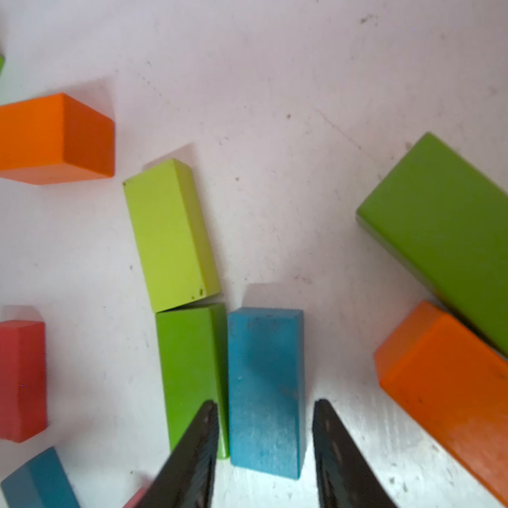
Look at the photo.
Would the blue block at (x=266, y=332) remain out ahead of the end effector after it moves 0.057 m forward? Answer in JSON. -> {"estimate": false}
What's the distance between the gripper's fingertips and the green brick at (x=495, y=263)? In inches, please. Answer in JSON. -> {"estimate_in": 3.2}
